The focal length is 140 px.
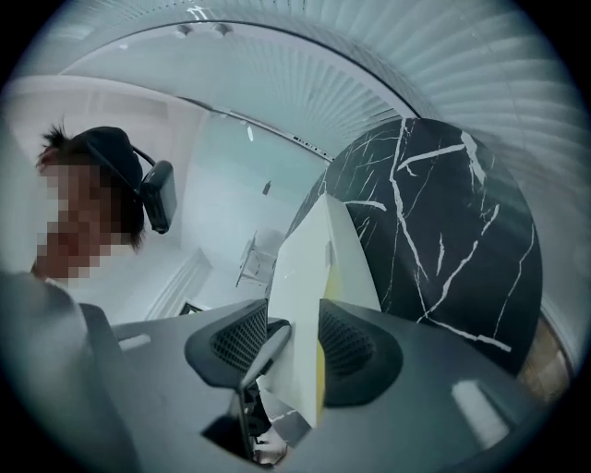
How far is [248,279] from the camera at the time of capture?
2.909m

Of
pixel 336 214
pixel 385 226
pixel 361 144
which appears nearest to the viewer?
pixel 385 226

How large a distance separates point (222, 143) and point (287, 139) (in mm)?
993

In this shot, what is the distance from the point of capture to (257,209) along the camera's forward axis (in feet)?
7.886

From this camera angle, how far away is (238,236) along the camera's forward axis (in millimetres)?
2711

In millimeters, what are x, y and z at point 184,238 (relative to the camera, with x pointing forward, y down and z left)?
(2797, 151, 2570)

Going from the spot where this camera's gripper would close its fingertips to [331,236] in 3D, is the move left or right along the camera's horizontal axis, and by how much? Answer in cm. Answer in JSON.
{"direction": "right", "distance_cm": 5.8}

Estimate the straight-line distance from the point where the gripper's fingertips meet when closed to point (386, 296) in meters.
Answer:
0.111

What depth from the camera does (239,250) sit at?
9.516 feet

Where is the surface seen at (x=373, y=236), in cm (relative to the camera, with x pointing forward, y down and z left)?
(18.4, 0.5, -11.4)

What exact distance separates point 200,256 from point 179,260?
530 millimetres

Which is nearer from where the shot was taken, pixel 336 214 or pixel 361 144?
pixel 336 214

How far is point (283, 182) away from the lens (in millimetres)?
2091

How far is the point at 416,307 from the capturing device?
9.3cm

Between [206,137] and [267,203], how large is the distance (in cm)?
146.9

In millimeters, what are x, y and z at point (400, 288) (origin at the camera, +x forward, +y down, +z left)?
(117, 57, -109)

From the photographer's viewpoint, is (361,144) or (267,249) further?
(267,249)

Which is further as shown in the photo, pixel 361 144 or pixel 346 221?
pixel 361 144

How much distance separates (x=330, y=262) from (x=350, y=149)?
1.300 ft

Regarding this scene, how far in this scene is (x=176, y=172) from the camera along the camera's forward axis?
2.059 metres

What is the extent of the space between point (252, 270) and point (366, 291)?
3339 millimetres

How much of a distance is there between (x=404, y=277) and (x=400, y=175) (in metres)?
0.146

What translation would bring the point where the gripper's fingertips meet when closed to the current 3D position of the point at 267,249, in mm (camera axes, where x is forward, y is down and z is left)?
(2764, 312, 543)

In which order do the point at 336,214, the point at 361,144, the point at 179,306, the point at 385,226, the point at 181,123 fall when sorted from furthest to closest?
1. the point at 179,306
2. the point at 181,123
3. the point at 361,144
4. the point at 336,214
5. the point at 385,226

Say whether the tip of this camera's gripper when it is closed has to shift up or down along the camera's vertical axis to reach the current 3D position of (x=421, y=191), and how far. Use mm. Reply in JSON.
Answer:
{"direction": "up", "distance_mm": 101}

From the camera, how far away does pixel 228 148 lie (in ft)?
5.934

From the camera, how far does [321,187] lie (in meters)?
0.505
